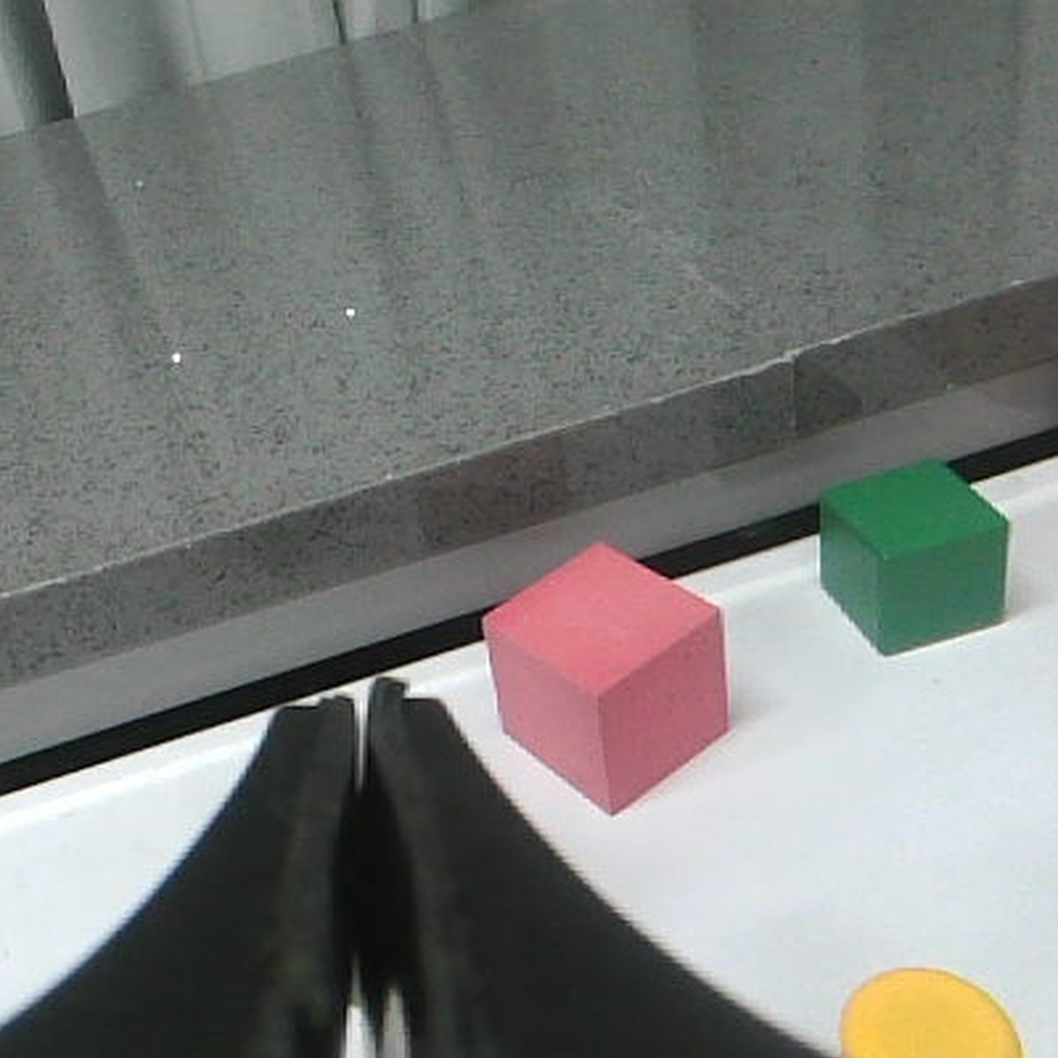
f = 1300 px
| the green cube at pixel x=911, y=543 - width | 6.9 cm. |
